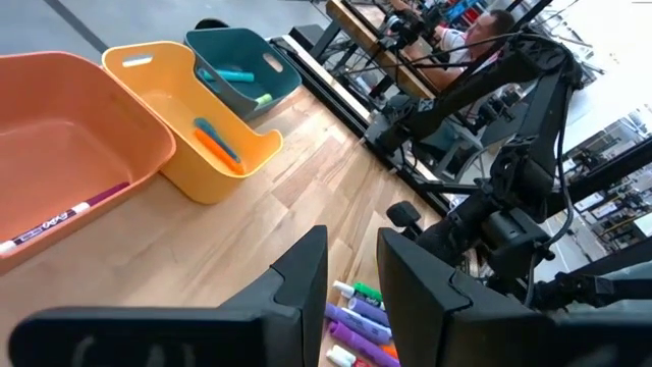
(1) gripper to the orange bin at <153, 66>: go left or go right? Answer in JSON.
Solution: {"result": "left"}
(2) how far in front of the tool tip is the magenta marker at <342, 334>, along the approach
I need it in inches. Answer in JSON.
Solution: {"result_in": 8.9}
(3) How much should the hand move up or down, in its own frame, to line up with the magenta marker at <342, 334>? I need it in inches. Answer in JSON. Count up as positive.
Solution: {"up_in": -10.1}
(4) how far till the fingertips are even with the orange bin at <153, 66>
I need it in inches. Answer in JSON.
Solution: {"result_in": 14.2}
